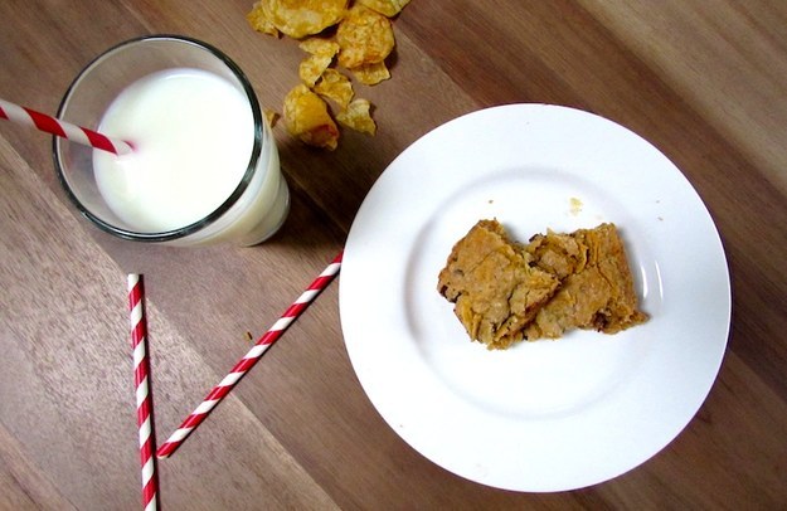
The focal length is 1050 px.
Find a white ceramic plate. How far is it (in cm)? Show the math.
Location: (533, 380)
Endpoints: (419, 142), (646, 460)
Size in pixels = √((646 - 419)² + (460 - 142)²) = 391 px
Actual size ≈ 17.8 cm
Distance = focal length · actual size / size in pixels = 1050 · 17.8 / 391 = 47.8 cm
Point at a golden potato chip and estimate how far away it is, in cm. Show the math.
Location: (310, 118)
Endpoints: (290, 91), (333, 149)
Size in pixels = √((333 - 290)² + (149 - 91)²) = 72 px
Actual size ≈ 3.4 cm
Distance = focal length · actual size / size in pixels = 1050 · 3.4 / 72 = 49.6 cm
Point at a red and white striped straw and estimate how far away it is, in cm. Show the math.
Location: (249, 360)
Endpoints: (159, 456), (343, 252)
Size in pixels = √((343 - 159)² + (456 - 252)²) = 275 px
Actual size ≈ 13.0 cm
Distance = focal length · actual size / size in pixels = 1050 · 13.0 / 275 = 49.6 cm
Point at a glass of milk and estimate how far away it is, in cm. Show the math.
Location: (174, 146)
Endpoints: (81, 73), (277, 229)
Size in pixels = √((277 - 81)² + (229 - 73)²) = 251 px
Actual size ≈ 10.4 cm
Distance = focal length · actual size / size in pixels = 1050 · 10.4 / 251 = 43.5 cm
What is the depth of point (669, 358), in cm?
47.3
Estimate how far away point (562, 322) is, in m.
0.468
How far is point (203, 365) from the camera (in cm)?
50.5
